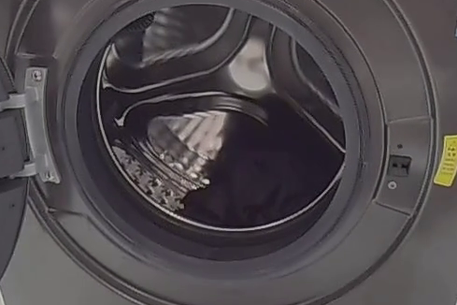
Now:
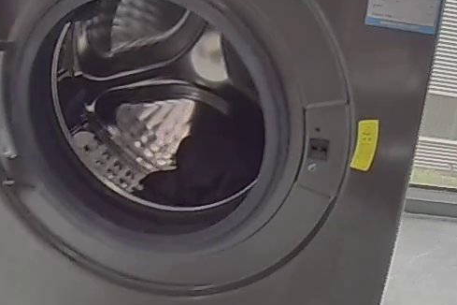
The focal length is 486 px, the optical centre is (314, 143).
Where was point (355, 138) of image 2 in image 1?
[439, 154]
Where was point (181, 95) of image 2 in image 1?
[215, 106]
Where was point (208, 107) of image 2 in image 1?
[246, 117]
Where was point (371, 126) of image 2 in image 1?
[456, 141]
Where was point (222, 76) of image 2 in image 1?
[263, 85]
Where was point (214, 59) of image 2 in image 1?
[253, 67]
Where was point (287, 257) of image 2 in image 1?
[360, 278]
